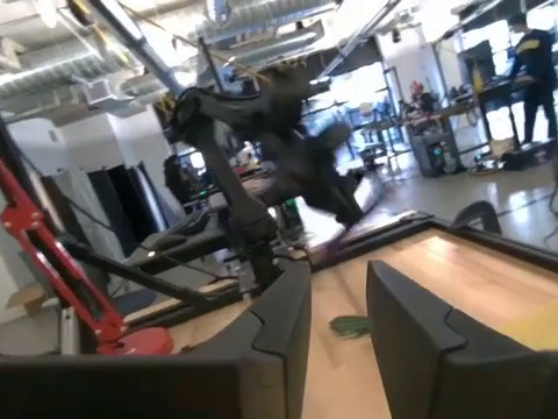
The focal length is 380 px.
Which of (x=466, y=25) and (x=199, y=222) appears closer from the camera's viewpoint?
(x=199, y=222)

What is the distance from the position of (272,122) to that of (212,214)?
101.9 cm

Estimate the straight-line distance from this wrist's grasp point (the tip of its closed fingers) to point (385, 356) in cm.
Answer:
2.7

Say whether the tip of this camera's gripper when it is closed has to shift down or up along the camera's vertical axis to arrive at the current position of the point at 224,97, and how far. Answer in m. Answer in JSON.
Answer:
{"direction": "up", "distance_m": 0.210}

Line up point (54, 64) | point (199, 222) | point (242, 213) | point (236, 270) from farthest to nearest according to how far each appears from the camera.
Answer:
point (54, 64) → point (199, 222) → point (236, 270) → point (242, 213)

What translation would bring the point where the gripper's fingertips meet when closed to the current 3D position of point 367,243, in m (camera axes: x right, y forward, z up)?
(0.169, 0.673, -0.053)

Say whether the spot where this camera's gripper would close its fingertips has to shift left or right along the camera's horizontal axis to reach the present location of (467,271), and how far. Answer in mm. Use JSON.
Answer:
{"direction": "right", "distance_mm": 268}

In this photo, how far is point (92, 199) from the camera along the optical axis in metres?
5.471

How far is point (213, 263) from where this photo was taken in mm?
1198

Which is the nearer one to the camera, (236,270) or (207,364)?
(207,364)

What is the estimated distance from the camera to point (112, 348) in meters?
0.644

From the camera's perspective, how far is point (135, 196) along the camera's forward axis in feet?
18.498

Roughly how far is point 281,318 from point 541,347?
0.346 m

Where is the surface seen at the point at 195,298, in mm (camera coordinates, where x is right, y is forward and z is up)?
(-164, 760, -176)

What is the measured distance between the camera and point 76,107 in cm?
545.7

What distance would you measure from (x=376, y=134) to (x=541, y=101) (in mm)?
2036

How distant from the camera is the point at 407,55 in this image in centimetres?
509.6

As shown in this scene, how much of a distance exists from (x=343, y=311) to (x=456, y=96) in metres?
5.094

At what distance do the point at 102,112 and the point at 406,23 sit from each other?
14.433ft

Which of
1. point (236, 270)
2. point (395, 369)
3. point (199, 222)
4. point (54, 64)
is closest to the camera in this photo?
point (395, 369)

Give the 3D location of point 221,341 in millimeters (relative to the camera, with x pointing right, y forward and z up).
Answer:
(-9, 62, -22)

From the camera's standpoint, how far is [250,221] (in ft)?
2.426

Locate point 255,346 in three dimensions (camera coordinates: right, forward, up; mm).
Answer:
(-4, 60, -22)

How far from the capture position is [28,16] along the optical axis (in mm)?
3506

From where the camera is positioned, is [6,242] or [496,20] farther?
[6,242]

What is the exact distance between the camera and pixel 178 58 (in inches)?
173.95

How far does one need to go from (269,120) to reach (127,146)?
217.33 inches
